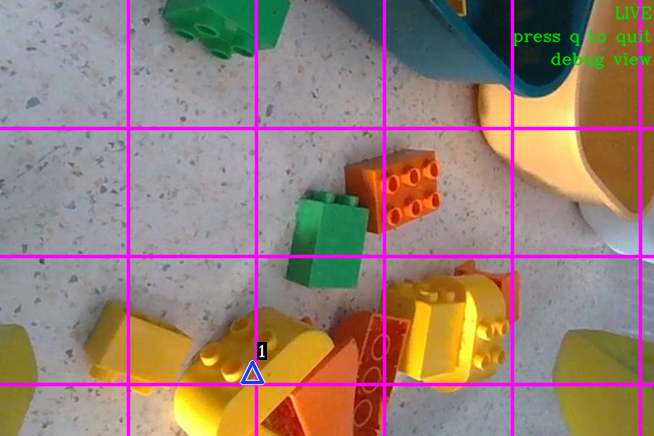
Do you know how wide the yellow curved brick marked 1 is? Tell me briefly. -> 36 millimetres or so.
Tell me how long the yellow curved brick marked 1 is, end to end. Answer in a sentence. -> I'd guess 59 millimetres.
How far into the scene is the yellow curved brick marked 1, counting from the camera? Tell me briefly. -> Roughly 197 millimetres from the viewpoint.
